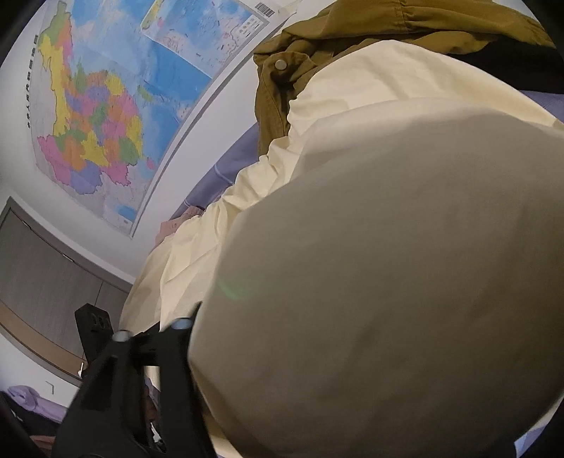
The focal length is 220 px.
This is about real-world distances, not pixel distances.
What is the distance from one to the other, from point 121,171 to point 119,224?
0.362m

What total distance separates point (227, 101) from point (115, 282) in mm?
1458

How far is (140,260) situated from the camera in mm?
1023

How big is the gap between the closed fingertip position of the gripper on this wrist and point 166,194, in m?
0.594

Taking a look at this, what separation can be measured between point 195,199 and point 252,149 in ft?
0.821

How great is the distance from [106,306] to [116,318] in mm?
105

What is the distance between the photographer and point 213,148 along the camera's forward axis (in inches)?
17.79

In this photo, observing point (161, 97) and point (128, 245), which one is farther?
point (128, 245)

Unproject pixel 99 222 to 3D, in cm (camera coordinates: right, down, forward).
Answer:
(-84.6, -3.3, 74.4)

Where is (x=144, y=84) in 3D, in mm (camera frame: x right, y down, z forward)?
(-280, -295, 299)

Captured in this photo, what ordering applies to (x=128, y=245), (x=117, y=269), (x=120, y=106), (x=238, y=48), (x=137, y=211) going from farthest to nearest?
(x=117, y=269)
(x=128, y=245)
(x=137, y=211)
(x=120, y=106)
(x=238, y=48)

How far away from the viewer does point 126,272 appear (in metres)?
1.243

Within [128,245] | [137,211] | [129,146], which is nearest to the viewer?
[129,146]

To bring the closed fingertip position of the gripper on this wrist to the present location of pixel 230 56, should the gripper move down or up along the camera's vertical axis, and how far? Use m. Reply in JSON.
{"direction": "up", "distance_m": 0.332}

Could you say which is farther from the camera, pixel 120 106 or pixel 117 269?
pixel 117 269

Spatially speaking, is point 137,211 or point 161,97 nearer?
point 161,97

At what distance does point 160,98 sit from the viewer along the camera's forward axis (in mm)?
333

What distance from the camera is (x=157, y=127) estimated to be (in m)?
0.392

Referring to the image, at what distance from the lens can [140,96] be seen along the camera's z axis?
1.051 ft

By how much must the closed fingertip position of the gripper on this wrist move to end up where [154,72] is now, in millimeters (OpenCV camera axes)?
(-247, -340, 151)

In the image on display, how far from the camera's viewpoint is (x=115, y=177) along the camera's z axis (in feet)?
1.714

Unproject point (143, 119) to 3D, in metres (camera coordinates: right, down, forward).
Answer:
(-0.315, -0.249, 0.371)

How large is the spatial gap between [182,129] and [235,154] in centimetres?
13.5

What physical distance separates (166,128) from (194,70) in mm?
155

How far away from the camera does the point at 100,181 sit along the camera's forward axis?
0.534m

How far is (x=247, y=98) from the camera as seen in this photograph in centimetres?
35.0
